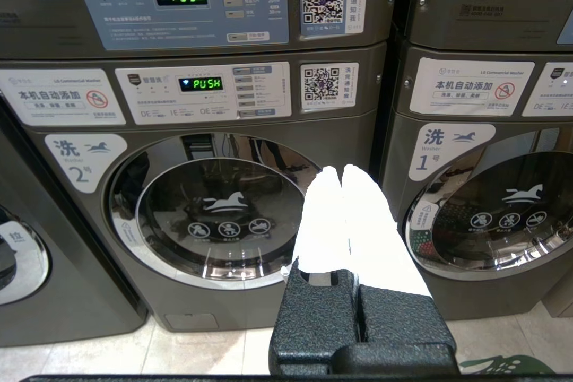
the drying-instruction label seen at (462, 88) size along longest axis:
194 mm
